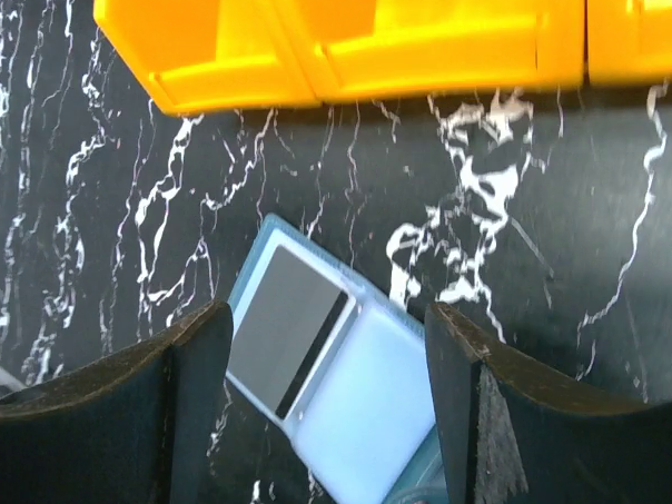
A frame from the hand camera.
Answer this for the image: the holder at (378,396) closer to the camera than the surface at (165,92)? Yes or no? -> yes
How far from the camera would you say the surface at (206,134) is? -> about 0.327 m
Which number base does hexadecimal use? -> Base sixteen
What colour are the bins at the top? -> The bins are bright yellow-orange.
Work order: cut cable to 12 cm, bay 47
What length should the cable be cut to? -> 12 cm
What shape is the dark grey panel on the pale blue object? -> The dark grey panel is rectangular.
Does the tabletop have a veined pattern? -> Yes, it does.
